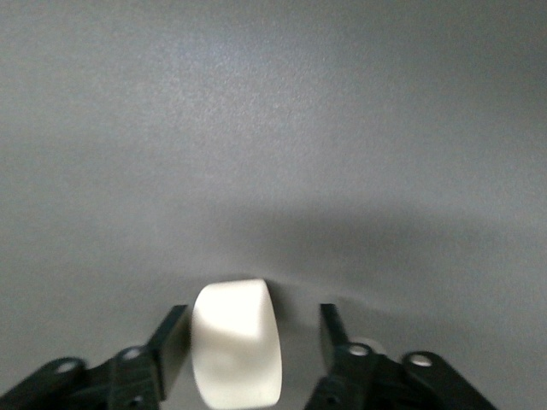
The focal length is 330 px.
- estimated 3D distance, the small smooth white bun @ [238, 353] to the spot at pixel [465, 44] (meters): 0.176
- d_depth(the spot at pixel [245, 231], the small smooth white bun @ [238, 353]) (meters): 0.031
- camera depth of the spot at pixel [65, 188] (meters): 0.177
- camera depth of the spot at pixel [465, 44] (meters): 0.155
